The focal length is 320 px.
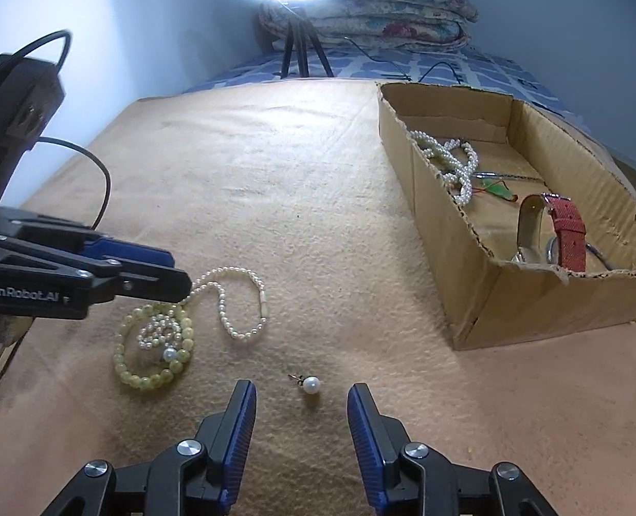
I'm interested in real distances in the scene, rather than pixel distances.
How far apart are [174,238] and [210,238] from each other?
0.117 ft

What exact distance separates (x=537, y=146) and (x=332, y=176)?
0.723ft

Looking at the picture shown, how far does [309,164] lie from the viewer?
11.60 inches

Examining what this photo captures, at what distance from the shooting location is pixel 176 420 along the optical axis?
0.136 m

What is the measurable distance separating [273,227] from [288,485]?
0.561 feet

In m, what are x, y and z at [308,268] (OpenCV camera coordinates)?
(-0.006, 0.007, 0.199)

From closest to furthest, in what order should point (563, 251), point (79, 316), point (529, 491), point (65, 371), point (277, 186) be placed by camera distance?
point (529, 491), point (79, 316), point (563, 251), point (65, 371), point (277, 186)

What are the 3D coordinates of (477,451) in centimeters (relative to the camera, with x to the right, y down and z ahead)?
(7.6, 8.5, 11.3)

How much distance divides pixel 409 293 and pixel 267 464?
0.120m

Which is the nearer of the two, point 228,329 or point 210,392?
point 210,392

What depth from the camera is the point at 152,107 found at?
57.5 cm

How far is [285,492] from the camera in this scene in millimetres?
109

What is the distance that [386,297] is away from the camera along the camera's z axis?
0.178 m

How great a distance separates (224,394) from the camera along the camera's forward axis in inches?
5.72

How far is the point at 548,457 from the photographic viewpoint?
0.102 m

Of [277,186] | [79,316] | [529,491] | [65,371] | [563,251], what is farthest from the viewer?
[277,186]

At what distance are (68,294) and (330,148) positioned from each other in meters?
0.279

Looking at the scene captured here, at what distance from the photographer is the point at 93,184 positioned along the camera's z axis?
35.9 centimetres

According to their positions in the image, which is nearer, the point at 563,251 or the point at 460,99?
the point at 563,251

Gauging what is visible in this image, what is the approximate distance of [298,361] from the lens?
0.510ft

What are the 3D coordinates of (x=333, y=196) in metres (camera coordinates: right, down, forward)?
(0.013, -0.050, 0.252)

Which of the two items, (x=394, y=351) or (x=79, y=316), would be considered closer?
(x=79, y=316)

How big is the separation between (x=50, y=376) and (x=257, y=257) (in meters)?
0.182
